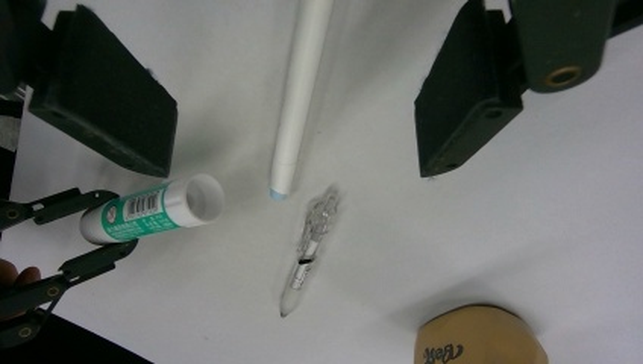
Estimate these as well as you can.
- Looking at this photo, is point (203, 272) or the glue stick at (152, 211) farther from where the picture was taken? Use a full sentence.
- Between point (203, 272) and the glue stick at (152, 211), the one lying at greater depth is point (203, 272).
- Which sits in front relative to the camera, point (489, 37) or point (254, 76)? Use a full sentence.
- Out of point (489, 37) and point (254, 76), closest to the camera is point (489, 37).
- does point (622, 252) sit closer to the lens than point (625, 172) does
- no
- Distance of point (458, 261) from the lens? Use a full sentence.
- Point (458, 261) has a depth from the camera of 20.5 cm.
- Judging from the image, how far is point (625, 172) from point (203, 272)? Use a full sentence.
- The Euclidean distance from point (625, 172) to point (203, 272) measures 28.3 cm.
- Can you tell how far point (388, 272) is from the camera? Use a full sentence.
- Point (388, 272) lies at roughly 22.6 cm from the camera.
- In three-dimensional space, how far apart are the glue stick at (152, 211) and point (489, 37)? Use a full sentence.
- The Euclidean distance from the glue stick at (152, 211) to point (489, 37) measures 15.6 cm.
